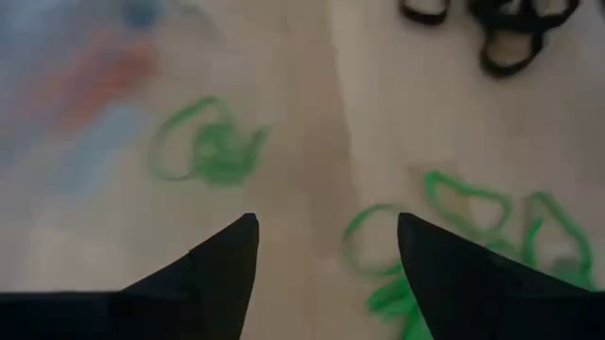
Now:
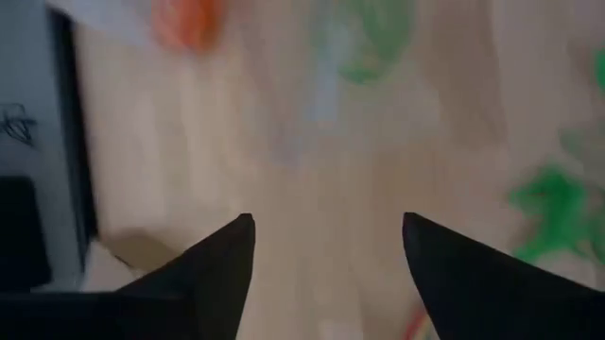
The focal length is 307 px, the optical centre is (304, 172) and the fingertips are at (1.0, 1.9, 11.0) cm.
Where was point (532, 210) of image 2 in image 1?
[390, 321]
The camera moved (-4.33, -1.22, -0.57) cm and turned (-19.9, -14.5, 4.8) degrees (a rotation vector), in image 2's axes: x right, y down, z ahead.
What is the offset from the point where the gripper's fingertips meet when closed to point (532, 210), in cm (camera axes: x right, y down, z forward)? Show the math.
Match in image 1: (390, 321)
Lens distortion: small
Corrected for the turn = (390, 321) rotated by (19.9, 14.5, -4.8) degrees = (477, 202)
Parallax in x = 477 - 532 = -55 px
Pixels from centre = 477 - 304 = 173 px
Depth = (focal length * move right - pixels from centre * move ahead) / parallax = (307 * (-4.33) - 173 * (-0.57)) / (-55) = (-1329.31 - (-98.61)) / (-55) = -1230.7 / (-55) = 22.4 cm
Right of the camera: about 16.9 cm
Down from the camera: about 2.8 cm
Offset = (right, down, depth) - fingertips = (16.9, 2.8, 22.4) - (1.0, 1.9, 11.0) = (15.9, 0.9, 11.4) cm
Would closing now pinch that exact spot? no
